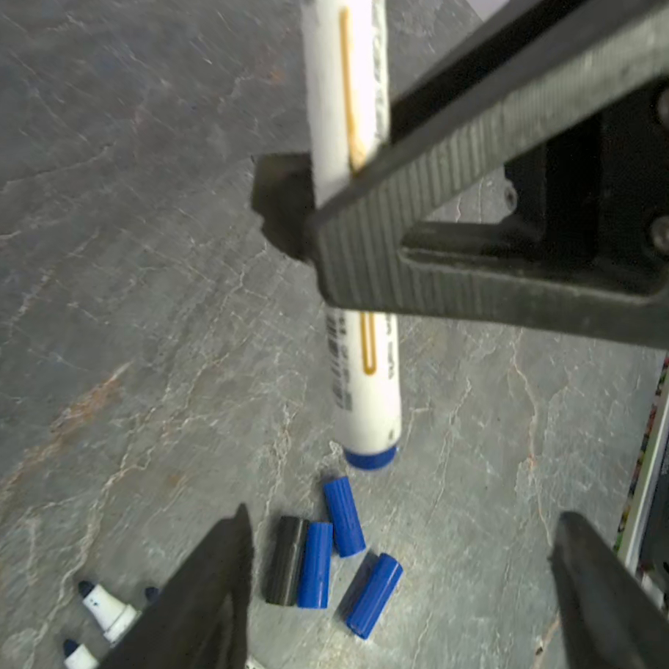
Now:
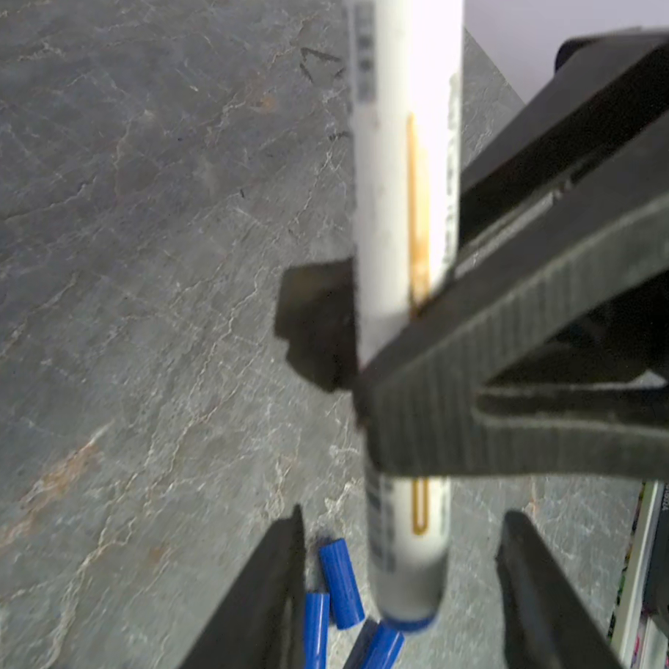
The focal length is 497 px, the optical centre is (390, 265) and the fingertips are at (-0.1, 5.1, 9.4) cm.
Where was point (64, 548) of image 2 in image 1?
[90, 468]
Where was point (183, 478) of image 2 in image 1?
[197, 414]
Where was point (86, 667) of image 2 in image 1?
[110, 573]
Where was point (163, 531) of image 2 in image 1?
[179, 460]
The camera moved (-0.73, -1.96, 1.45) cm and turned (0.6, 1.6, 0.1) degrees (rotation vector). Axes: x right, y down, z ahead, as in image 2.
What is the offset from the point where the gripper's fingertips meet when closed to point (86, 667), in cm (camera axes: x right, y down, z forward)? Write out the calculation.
In image 1: (110, 573)
Lens distortion: small
Without the rotation = (110, 573) rotated by (-0.6, -1.6, -0.1) degrees = (90, 586)
Disparity in y = 586 - 667 = -81 px
Pixels from centre = 586 - 265 = 321 px
Depth = (focal length * move down - pixels from centre * move ahead) / disparity = (497 * (-1.96) - 321 * 1.45) / (-81) = (-974.12 - 465.45) / (-81) = -1439.57 / (-81) = 17.8 cm
Right of the camera ≈ -11.0 cm
Down from the camera ≈ 13.6 cm
Offset = (right, down, depth) - fingertips = (-11.0, 13.6, 17.8) - (-0.1, 5.1, 9.4) = (-10.9, 8.5, 8.4) cm
Between the fingers? no
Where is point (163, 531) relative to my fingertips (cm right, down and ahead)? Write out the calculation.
In image 1: (179, 460)
Lens distortion: small
Without the rotation = (179, 460) rotated by (-0.6, -1.6, -0.1) degrees = (162, 469)
Disparity in y = 469 - 531 = -62 px
Pixels from centre = 469 - 265 = 204 px
Depth = (focal length * move down - pixels from centre * move ahead) / disparity = (497 * (-1.96) - 204 * 1.45) / (-62) = (-974.12 - 295.8) / (-62) = -1269.92 / (-62) = 20.5 cm
Right of the camera ≈ -9.4 cm
Down from the camera ≈ 10.3 cm
Offset = (right, down, depth) - fingertips = (-9.4, 10.3, 20.5) - (-0.1, 5.1, 9.4) = (-9.3, 5.2, 11.1) cm
Between the fingers? no
